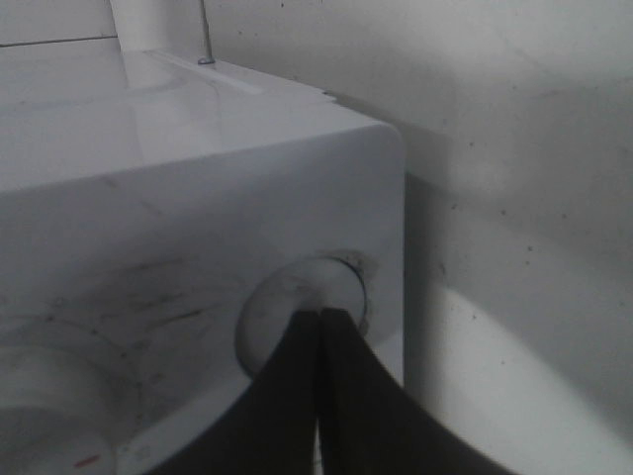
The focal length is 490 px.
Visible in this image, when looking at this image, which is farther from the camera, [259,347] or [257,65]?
[257,65]

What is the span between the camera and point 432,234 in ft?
0.466

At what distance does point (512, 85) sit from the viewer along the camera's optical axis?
10.5cm

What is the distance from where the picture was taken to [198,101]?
0.501 ft

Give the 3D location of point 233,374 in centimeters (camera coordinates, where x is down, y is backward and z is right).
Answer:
(3.6, -11.3, -1.9)

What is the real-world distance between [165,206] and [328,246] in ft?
0.125

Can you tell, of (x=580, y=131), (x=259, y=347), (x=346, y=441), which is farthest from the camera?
(x=259, y=347)

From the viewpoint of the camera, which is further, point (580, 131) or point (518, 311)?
point (518, 311)

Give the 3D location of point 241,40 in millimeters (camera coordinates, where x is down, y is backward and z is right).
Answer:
(-94, -261, -39)

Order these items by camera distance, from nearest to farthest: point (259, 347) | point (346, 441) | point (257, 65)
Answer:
point (346, 441)
point (259, 347)
point (257, 65)

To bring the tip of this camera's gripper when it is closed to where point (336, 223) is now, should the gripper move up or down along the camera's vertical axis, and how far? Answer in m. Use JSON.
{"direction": "up", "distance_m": 0.030}

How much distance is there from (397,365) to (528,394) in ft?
0.110

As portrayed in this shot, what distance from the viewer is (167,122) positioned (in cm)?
12.6

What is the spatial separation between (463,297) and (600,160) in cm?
5.7

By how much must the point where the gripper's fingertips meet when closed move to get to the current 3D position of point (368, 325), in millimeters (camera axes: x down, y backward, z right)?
(-4, -6, 13)

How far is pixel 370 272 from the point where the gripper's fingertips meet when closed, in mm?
22

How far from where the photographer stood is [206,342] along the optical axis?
0.107m

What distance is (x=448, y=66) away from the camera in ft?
0.399

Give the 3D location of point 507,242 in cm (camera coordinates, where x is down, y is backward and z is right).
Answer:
(0.6, -11.6, 4.5)

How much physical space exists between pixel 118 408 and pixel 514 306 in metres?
0.091

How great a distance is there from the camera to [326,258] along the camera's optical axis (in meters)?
0.115

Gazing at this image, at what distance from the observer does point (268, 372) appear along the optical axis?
8.7cm

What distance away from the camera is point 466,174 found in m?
0.124

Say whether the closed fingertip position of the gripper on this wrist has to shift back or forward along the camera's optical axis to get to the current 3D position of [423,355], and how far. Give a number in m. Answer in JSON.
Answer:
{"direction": "forward", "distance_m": 0.041}

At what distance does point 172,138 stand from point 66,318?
4.3 centimetres

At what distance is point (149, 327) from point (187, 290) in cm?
1.0
